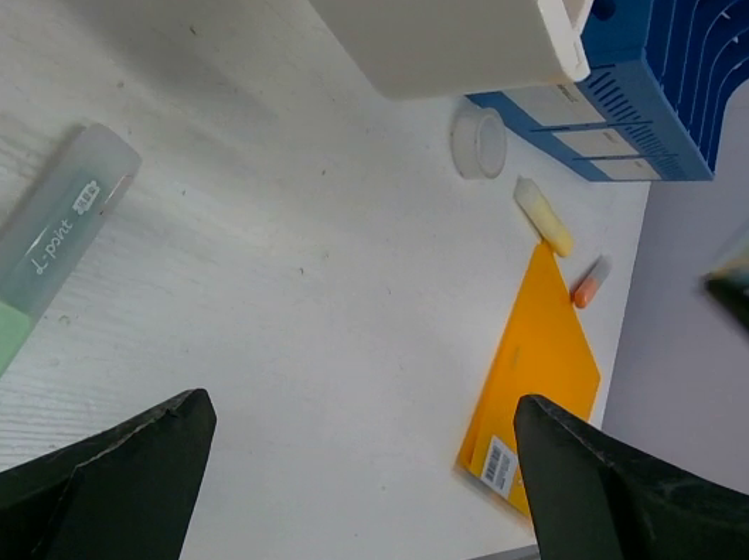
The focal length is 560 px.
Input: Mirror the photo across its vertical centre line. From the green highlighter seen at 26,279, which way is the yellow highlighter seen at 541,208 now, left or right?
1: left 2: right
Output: 1: left
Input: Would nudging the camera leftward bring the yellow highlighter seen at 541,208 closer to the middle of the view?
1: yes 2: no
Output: 2: no
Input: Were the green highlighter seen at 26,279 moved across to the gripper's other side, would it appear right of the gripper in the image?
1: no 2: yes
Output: 2: yes
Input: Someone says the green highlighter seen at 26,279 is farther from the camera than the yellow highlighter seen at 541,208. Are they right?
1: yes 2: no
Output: 2: no
